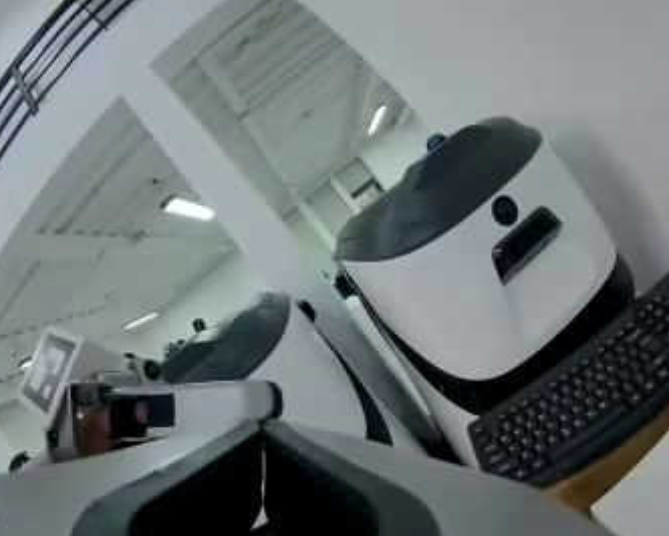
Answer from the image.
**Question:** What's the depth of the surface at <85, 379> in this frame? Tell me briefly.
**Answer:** The depth is 15.2cm.

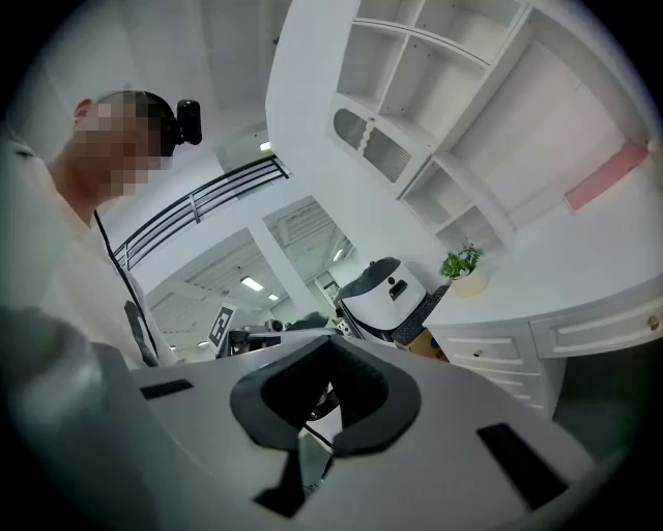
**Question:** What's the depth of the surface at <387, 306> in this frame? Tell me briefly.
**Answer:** The depth is 92.1cm.

